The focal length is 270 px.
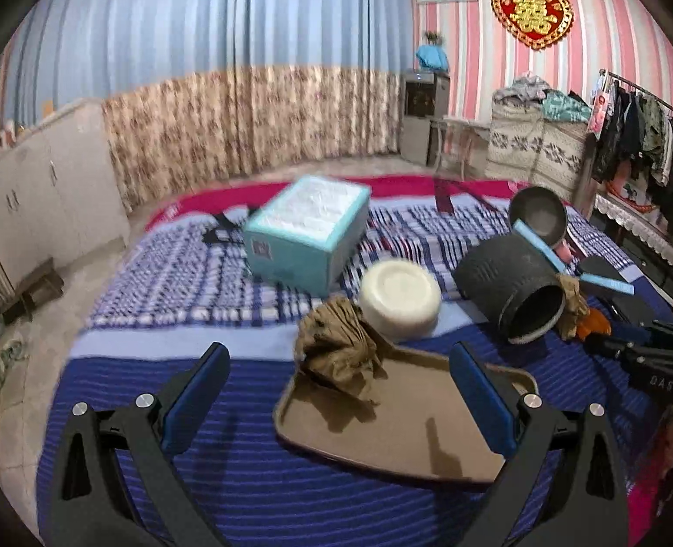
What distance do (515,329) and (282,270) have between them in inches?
6.99

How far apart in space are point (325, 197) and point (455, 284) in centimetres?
13.3

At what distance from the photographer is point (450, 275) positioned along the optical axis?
22.1 cm

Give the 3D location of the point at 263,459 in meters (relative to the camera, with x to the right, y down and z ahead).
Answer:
(-0.036, 0.090, 0.104)

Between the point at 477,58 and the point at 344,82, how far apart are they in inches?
53.59

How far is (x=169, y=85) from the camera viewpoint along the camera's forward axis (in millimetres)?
1281

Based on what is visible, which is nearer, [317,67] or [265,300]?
[265,300]

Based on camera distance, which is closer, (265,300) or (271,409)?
(271,409)

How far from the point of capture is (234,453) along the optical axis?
103 millimetres

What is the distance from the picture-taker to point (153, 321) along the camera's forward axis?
162mm

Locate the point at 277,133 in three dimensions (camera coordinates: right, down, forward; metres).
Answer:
(-0.505, -1.194, 2.039)

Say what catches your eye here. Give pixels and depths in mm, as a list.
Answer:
- crumpled brown paper (338, 354): 118 mm
- teal box (308, 234): 179 mm
- upturned white bowl (401, 300): 172 mm
- brown tray (408, 428): 120 mm
- black ribbed cup (512, 289): 148 mm

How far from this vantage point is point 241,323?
169mm

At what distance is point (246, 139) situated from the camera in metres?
1.89

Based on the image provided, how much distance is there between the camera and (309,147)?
2294 millimetres

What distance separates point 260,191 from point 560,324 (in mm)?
368

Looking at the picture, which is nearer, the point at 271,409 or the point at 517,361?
the point at 271,409

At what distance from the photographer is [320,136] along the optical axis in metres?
2.28
